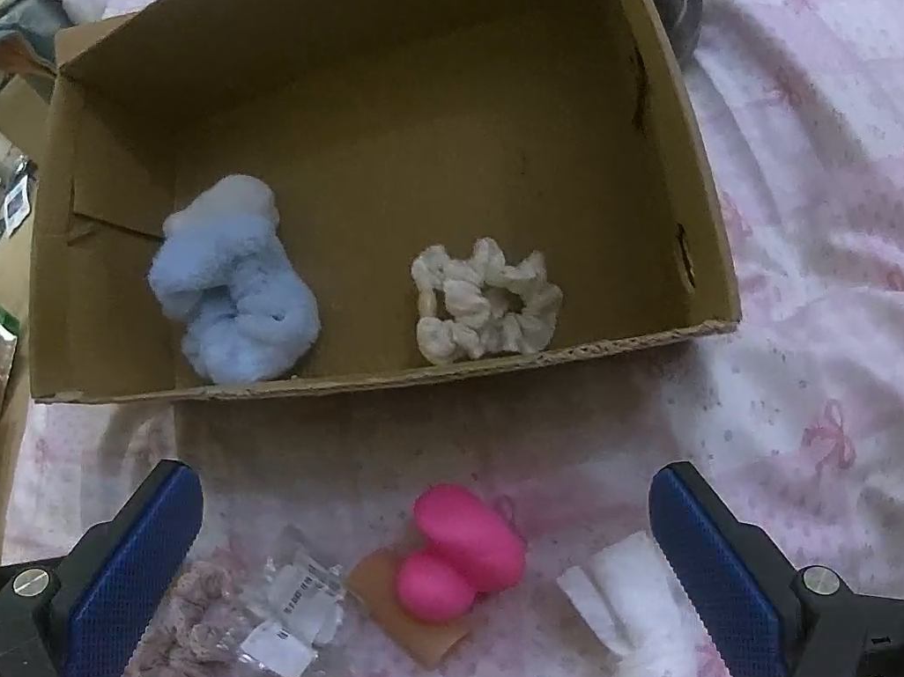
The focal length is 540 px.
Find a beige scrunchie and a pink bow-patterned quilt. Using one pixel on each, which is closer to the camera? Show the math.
Beige scrunchie: pixel (480, 289), depth ≈ 21.9 cm
Pink bow-patterned quilt: pixel (823, 412), depth ≈ 15.2 cm
Comparison: 15.2 < 21.9
Answer: pink bow-patterned quilt
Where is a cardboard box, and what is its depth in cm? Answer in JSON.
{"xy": [446, 58], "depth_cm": 26.3}
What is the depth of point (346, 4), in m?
0.23
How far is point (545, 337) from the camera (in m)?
0.23
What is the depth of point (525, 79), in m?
0.25
